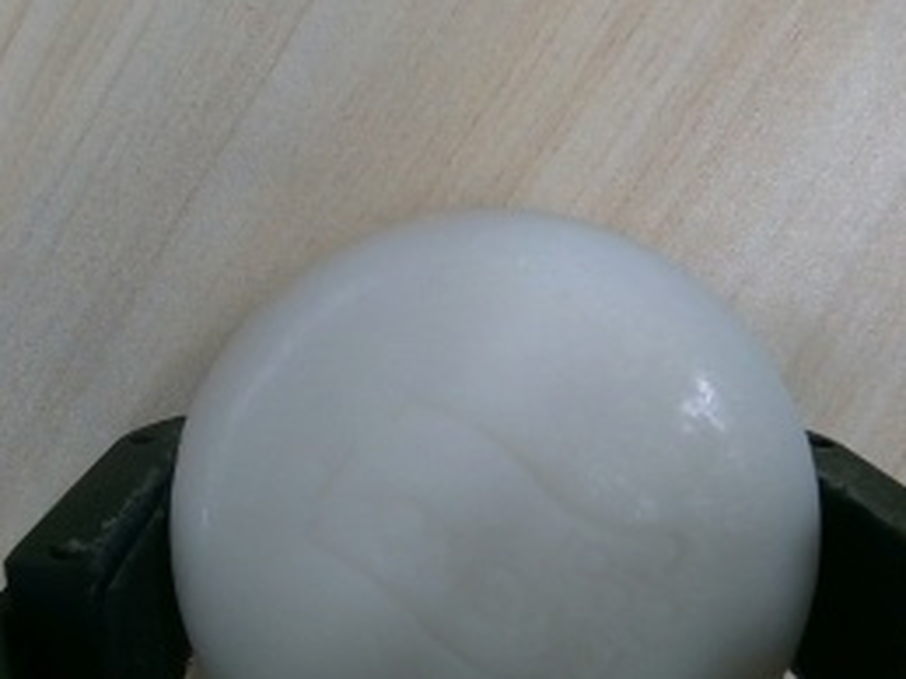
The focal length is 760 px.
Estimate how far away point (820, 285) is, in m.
0.105
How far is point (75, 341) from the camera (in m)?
0.104
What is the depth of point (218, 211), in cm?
10.3
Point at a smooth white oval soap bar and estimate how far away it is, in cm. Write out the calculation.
Position in the image: (498, 516)
Edge pixels: (173, 525), (816, 525)
Size in pixels = 816 − 173 = 643 px
True size ≈ 6.2 cm
Depth = focal length × true size / size in pixels = 760 × 6.2 / 643 = 7.3 cm
